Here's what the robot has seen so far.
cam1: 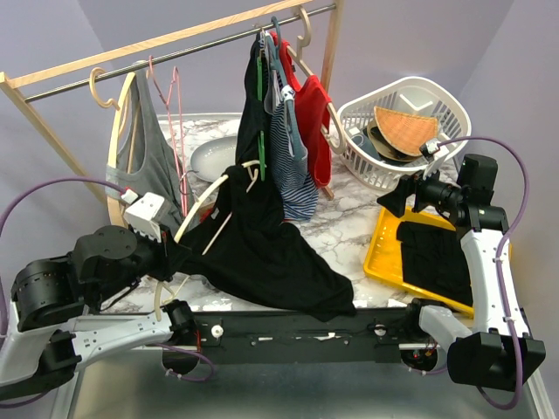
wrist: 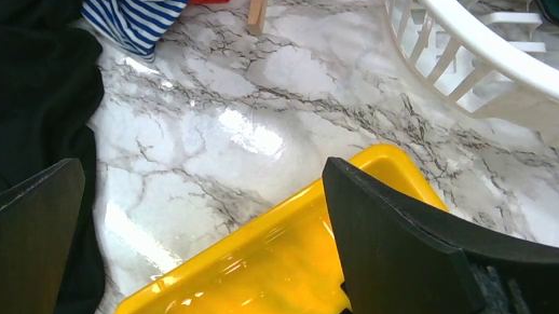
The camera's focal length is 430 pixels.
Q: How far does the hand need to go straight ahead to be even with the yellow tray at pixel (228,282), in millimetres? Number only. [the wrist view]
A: 38
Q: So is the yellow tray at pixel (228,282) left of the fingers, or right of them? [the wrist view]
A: right
